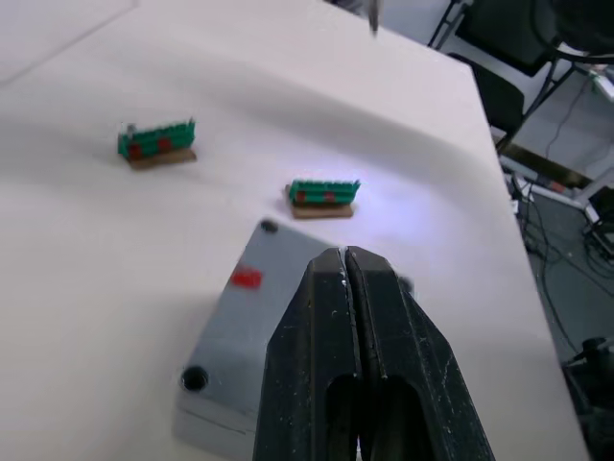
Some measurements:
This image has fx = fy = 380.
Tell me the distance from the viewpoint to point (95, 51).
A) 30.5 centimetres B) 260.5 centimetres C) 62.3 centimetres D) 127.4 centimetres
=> A
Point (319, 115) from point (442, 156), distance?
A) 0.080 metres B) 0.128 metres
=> B
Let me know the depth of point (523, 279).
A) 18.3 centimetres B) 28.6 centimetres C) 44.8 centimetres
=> B
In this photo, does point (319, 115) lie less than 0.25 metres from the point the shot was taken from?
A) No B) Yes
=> A
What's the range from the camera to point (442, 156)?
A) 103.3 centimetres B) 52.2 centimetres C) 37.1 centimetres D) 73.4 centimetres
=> C
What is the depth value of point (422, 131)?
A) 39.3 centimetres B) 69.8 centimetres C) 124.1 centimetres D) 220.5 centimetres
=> A
